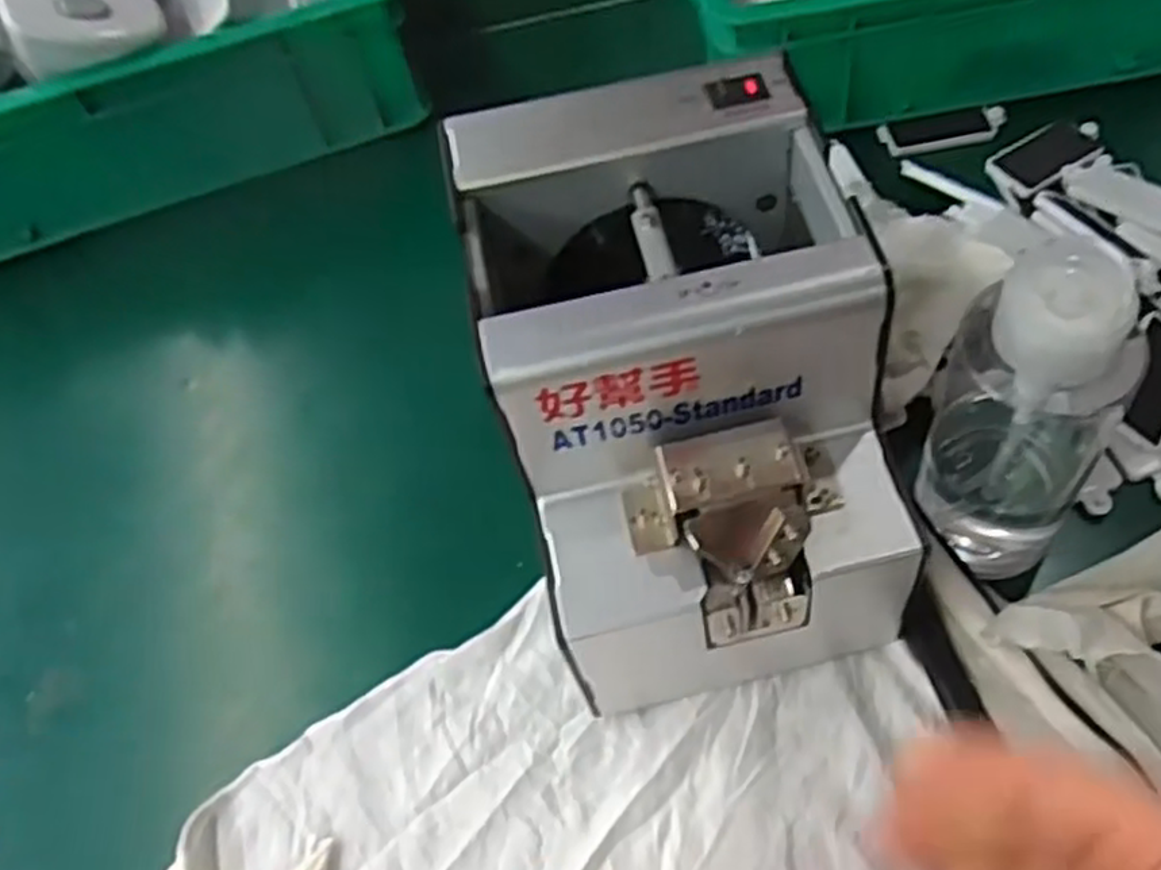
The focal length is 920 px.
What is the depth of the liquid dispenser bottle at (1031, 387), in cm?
33.5
